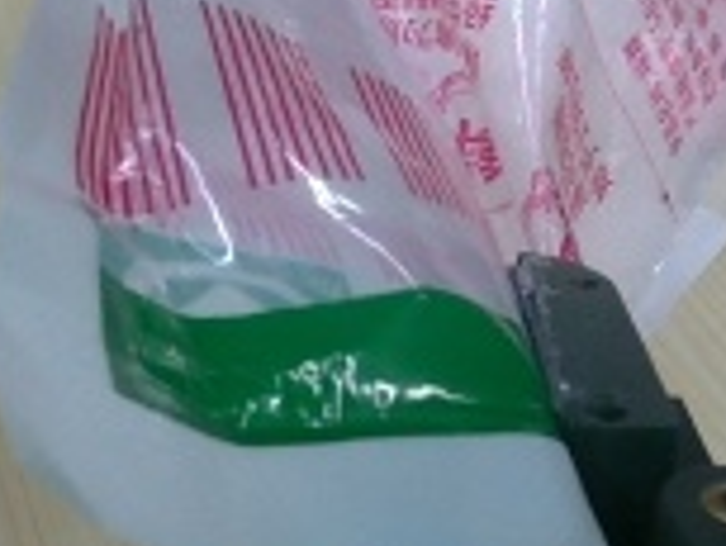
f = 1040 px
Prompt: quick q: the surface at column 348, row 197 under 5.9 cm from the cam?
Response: No.

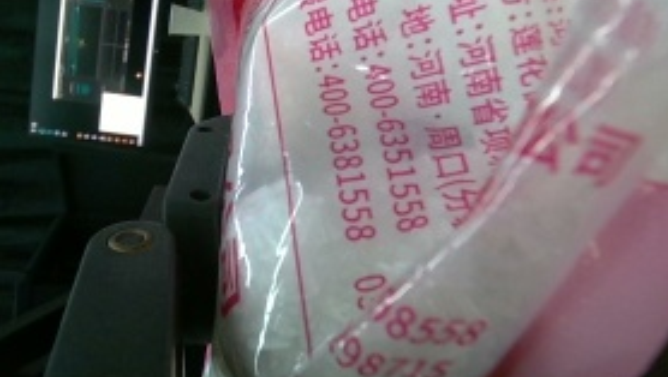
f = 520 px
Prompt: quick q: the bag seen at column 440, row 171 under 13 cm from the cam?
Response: Yes.

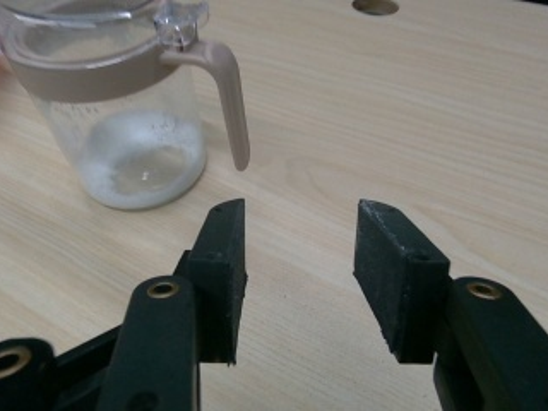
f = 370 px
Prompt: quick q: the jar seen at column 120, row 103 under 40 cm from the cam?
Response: Yes.

